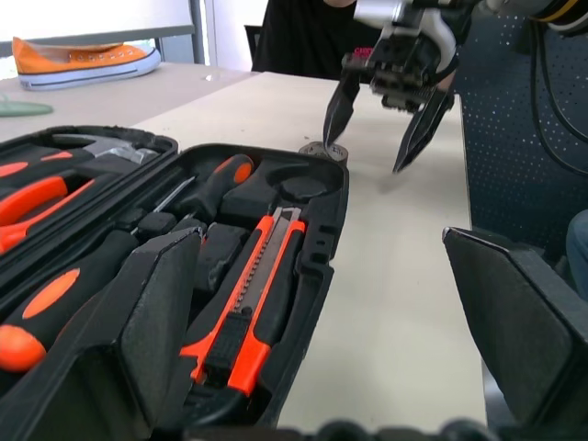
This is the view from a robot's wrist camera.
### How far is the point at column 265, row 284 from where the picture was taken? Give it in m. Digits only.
0.180

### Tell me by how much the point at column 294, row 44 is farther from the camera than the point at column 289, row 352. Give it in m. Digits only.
0.814

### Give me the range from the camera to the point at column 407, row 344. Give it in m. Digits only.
0.169

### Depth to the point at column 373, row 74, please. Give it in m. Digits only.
0.299

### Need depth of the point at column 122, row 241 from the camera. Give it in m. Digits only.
0.193

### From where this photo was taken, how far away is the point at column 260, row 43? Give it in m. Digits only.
1.040

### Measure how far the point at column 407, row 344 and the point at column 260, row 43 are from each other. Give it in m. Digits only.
1.050

